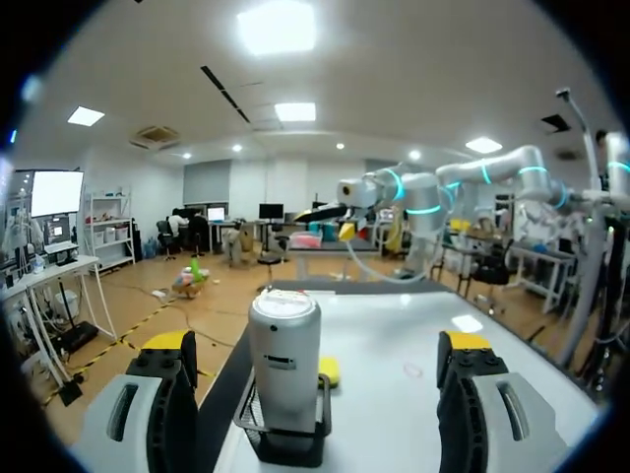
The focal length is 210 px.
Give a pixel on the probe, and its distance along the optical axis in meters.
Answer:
[283, 360], 0.113 meters

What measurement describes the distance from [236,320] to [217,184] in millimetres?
3906

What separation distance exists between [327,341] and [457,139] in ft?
14.29

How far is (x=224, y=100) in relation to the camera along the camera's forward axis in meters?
2.17

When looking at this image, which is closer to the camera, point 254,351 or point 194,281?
point 254,351

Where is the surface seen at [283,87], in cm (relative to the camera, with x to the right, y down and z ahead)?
(-45.5, -198.1, 206.7)

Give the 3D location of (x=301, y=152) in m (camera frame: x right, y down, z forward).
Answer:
(-0.432, -2.173, 4.608)

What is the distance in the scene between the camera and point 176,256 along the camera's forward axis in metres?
4.03

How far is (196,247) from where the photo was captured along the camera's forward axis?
172.36 inches

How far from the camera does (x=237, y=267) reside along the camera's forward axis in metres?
3.58

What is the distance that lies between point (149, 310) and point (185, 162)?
4320 mm

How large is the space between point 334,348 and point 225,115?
11.707ft

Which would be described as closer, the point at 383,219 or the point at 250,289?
the point at 250,289

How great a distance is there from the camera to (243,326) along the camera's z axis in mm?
1716

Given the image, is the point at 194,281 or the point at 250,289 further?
the point at 250,289

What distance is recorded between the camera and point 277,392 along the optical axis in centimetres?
11.7

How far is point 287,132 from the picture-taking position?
3485mm

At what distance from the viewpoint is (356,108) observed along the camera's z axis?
2646 millimetres
